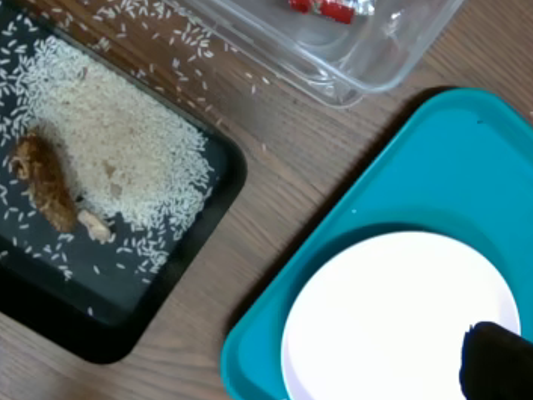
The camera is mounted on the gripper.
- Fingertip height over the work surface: 275 mm.
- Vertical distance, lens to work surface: 364 mm.
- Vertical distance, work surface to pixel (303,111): 0 mm.
